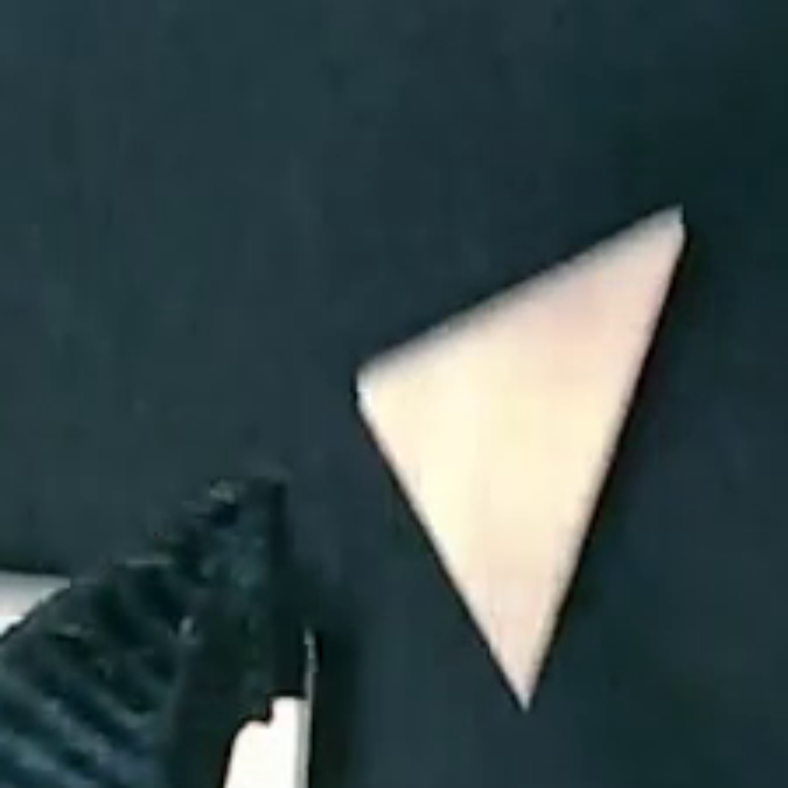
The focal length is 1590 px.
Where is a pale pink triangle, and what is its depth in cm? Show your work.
Pixel: (520, 425)
Edges: (357, 376), (609, 461)
Apparent size = sqrt((609 - 357)^2 + (461 - 376)^2) = 266 px
Actual size: about 2.7 cm
Depth = focal length * actual size / apparent size = 1590 * 2.7 / 266 = 16.1 cm
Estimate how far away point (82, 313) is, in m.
0.164
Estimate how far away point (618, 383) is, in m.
0.158
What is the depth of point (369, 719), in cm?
17.0
